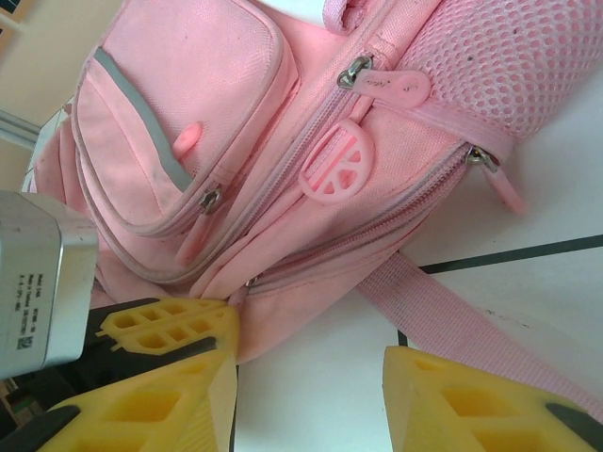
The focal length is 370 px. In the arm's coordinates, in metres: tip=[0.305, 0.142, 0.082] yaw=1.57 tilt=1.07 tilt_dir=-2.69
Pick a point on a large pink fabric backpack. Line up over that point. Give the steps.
Large pink fabric backpack: pixel (254, 155)
Where the gripper would land: (426, 379)
Offset right in the picture ≈ -0.056 m
Offset up in the picture ≈ 0.108 m
Picture right, in the arm's axes = (cos(yaw), sin(yaw)) = (cos(1.57), sin(1.57)) = (0.001, 1.000)
Picture up, in the arm's axes = (-sin(yaw), cos(yaw)) = (-1.000, 0.001)
Move = offset right · picture right + offset up · picture up = -0.056 · (0.001, 1.000) + 0.108 · (-1.000, 0.001) = (-0.108, -0.056) m
Goal = tip + move = (0.305, 0.142) + (-0.108, -0.056) = (0.197, 0.086) m
Distance to move = √((-0.108)² + (-0.056)²) = 0.122 m
Lined up to begin with (within 0.02 m)? 0.122 ≥ 0.02, so no
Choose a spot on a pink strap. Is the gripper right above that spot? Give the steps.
Pink strap: pixel (342, 14)
Where the gripper would land: (426, 379)
Offset right in the picture ≈ 0.009 m (measured parallel to the ground, though from here the point appears left of the landing spot)
Offset up in the picture ≈ 0.147 m
Picture right, in the arm's axes = (cos(yaw), sin(yaw)) = (cos(1.57), sin(1.57)) = (0.001, 1.000)
Picture up, in the arm's axes = (-sin(yaw), cos(yaw)) = (-1.000, 0.001)
Move = offset right · picture right + offset up · picture up = 0.009 · (0.001, 1.000) + 0.147 · (-1.000, 0.001) = (-0.147, 0.009) m
Goal = tip + move = (0.305, 0.142) + (-0.147, 0.009) = (0.158, 0.151) m
Distance to move = √((-0.147)² + 0.009²) = 0.147 m
Lined up (within 0.02 m)? 0.147 ≥ 0.02, so no
